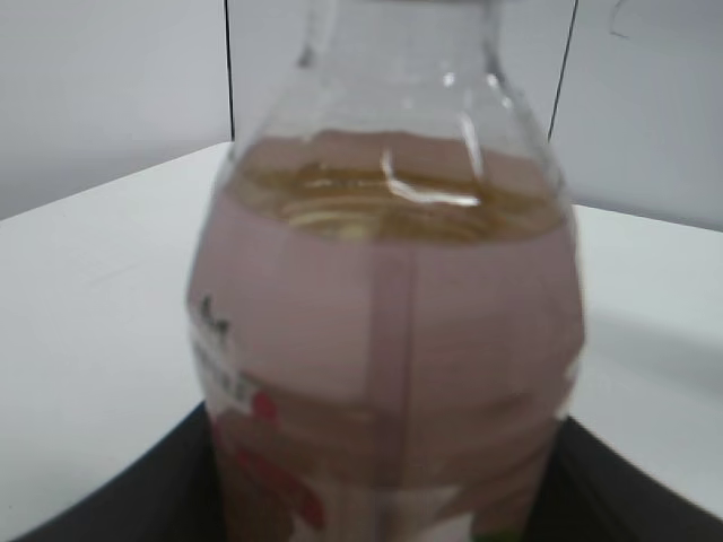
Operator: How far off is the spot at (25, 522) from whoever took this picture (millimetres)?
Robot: 200
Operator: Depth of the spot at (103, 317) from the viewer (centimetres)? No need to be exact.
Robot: 32
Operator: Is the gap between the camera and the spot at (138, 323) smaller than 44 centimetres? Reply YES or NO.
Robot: YES.
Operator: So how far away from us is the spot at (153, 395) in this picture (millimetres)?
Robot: 266
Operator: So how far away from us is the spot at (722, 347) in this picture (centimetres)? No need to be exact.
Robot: 32
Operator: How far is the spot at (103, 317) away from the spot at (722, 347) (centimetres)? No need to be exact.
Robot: 36
